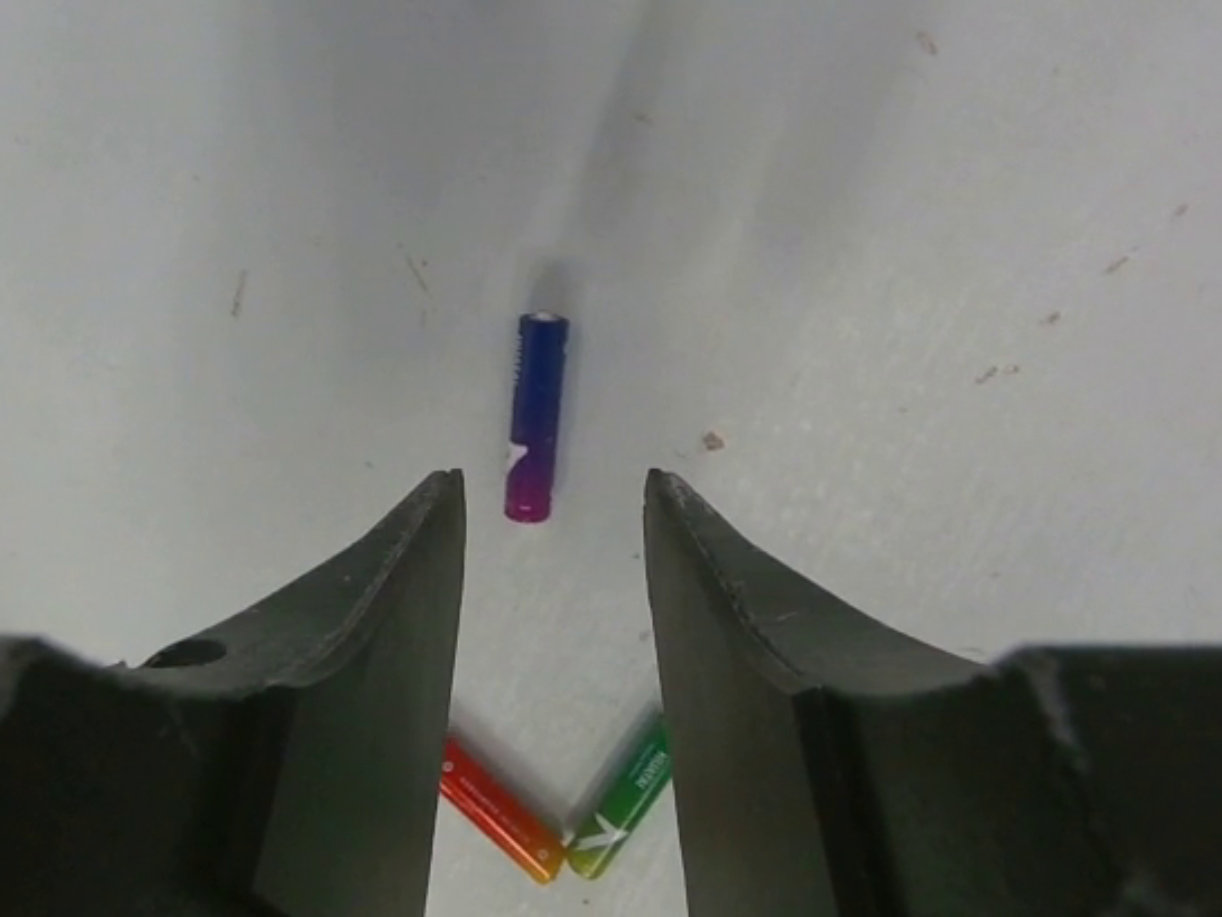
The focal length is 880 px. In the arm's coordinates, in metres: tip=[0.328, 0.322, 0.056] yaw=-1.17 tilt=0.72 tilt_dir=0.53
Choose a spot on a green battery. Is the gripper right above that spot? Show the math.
Green battery: pixel (635, 788)
Spot straight below the gripper: (573, 441)
Error right in the picture ≈ 0.014 m
Error up in the picture ≈ -0.079 m
Picture right, in the arm's axes = (cos(yaw), sin(yaw)) = (cos(-1.17), sin(-1.17)) = (0.390, -0.921)
Picture up, in the arm's axes = (-sin(yaw), cos(yaw)) = (0.921, 0.390)
Move = error right · picture right + error up · picture up = 0.014 · (0.390, -0.921) + (-0.079) · (0.921, 0.390) = (-0.067, -0.044) m
Goal = tip + move = (0.328, 0.322) + (-0.067, -0.044) = (0.261, 0.278) m
Distance to move = √((-0.067)² + (-0.044)²) = 0.080 m
Lined up (within 0.02 m)? 0.080 ≥ 0.02, so no
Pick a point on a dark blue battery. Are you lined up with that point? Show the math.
Dark blue battery: pixel (541, 353)
Spot straight below the gripper: (573, 441)
Error right in the picture ≈ -0.005 m
Error up in the picture ≈ 0.021 m
Picture right, in the arm's axes = (cos(yaw), sin(yaw)) = (cos(-1.17), sin(-1.17)) = (0.390, -0.921)
Picture up, in the arm's axes = (-sin(yaw), cos(yaw)) = (0.921, 0.390)
Move = error right · picture right + error up · picture up = -0.005 · (0.390, -0.921) + 0.021 · (0.921, 0.390) = (0.017, 0.013) m
Goal = tip + move = (0.328, 0.322) + (0.017, 0.013) = (0.345, 0.335) m
Distance to move = √(0.017² + 0.013²) = 0.021 m
Lined up (within 0.02 m)? 0.021 ≥ 0.02, so no
